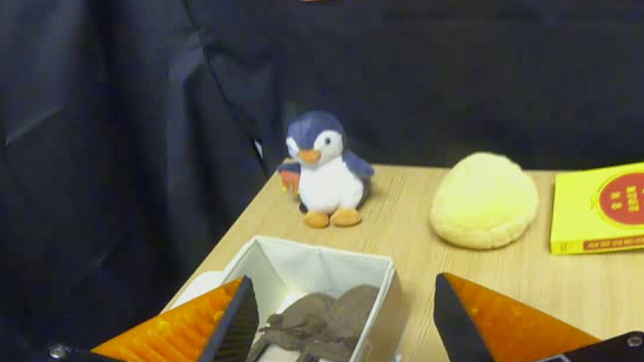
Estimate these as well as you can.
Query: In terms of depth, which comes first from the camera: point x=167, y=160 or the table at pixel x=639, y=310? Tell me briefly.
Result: Should be the table at pixel x=639, y=310.
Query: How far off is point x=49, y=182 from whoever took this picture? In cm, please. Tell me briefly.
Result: It's roughly 72.5 cm from the lens.
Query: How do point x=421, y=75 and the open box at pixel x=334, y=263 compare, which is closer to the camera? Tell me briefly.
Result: The open box at pixel x=334, y=263 sits closer.
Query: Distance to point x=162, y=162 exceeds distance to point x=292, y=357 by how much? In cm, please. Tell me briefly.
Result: by 52.9 cm
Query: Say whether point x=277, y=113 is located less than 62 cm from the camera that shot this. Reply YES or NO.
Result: NO
